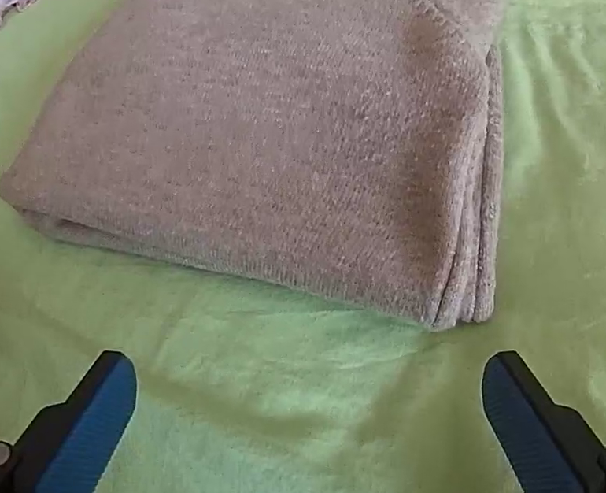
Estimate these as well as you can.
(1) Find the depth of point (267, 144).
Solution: Roughly 18.9 cm
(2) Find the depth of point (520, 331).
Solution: Roughly 16.0 cm
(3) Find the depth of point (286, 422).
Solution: Roughly 16.0 cm
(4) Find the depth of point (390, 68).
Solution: Roughly 18.6 cm
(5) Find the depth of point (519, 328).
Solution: Roughly 16.1 cm
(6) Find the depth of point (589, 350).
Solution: Roughly 14.3 cm
